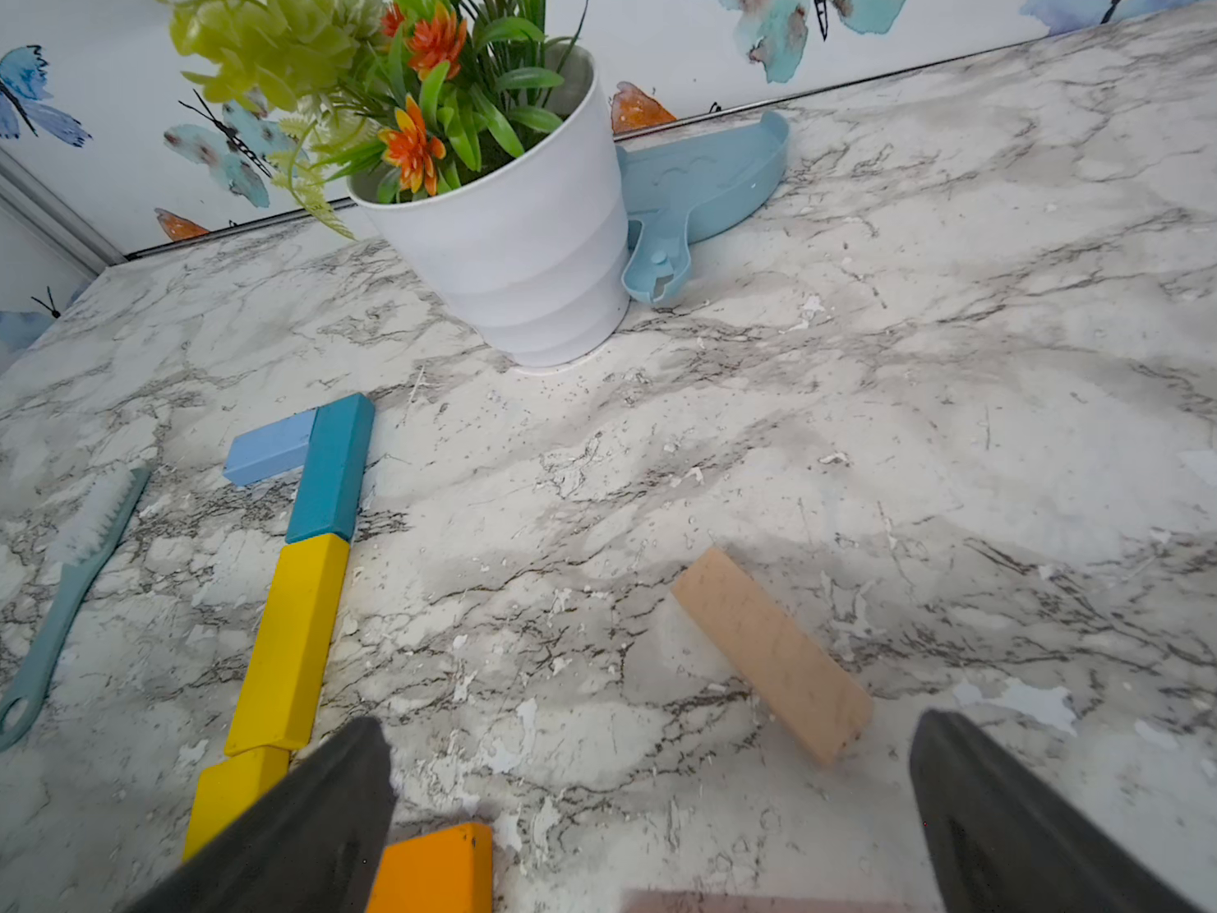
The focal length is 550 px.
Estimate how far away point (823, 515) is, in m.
0.229
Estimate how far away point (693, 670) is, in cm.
20.9
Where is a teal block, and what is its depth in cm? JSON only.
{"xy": [343, 421], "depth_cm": 32.6}
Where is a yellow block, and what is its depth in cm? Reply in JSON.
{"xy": [278, 701], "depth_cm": 23.5}
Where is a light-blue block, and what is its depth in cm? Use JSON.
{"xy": [267, 451], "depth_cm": 33.2}
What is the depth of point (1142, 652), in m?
0.174
